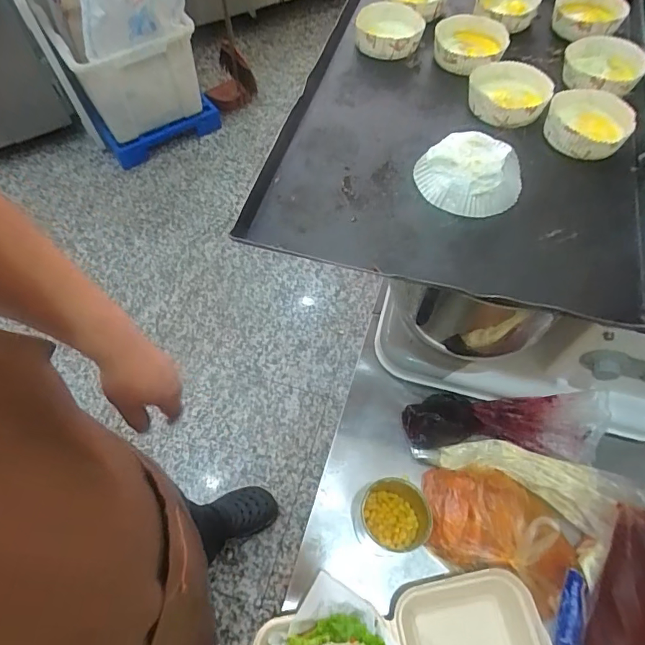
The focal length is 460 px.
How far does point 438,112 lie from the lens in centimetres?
59.0

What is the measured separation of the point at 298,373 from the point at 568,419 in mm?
1042

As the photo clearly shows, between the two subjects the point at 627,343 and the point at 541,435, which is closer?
the point at 627,343

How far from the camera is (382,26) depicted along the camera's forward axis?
0.705 m

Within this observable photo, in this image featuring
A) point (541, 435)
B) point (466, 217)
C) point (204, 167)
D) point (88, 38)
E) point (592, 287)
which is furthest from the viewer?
point (204, 167)

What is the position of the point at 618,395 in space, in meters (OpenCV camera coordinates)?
(0.387, 0.096, 0.616)

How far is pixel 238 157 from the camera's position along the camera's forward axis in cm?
205.5

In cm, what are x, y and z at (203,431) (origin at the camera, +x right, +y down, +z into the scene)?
(-37.6, 34.3, 144.8)

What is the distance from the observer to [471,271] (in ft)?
1.461

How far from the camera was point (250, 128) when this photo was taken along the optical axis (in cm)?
214.3

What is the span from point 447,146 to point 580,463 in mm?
417

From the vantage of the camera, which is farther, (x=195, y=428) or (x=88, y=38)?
(x=88, y=38)

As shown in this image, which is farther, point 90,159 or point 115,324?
point 90,159

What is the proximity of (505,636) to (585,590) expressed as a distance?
10.6cm

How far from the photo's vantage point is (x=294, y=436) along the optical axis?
145.1cm

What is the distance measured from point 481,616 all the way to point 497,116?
0.593 metres

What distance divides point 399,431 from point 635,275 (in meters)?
0.329

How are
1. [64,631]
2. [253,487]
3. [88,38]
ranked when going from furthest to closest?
[88,38]
[253,487]
[64,631]

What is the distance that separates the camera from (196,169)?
6.727 feet

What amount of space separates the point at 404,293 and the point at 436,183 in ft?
0.658

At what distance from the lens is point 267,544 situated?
1292mm

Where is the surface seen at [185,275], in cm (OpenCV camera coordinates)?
(-52.5, -18.2, 175.7)

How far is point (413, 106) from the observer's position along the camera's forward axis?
603mm
